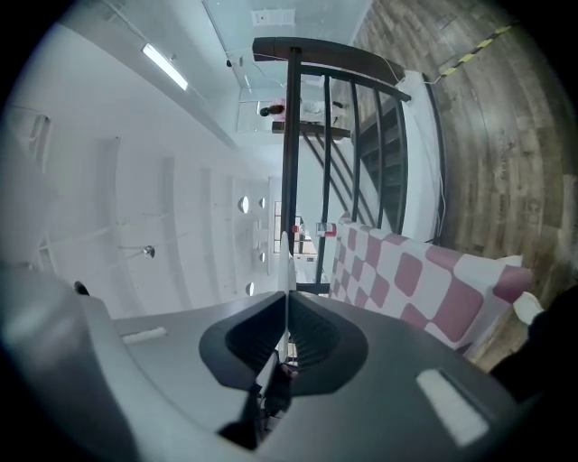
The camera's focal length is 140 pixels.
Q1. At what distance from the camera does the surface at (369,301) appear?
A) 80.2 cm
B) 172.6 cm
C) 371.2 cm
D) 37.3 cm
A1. D

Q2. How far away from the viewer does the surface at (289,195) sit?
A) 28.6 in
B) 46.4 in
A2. A

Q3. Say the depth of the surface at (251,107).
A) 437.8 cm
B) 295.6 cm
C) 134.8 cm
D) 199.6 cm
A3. B

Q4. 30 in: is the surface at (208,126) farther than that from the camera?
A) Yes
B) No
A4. A

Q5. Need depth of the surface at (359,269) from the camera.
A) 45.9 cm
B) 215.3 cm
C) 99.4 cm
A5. A

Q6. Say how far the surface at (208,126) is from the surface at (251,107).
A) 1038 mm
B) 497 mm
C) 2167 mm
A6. C

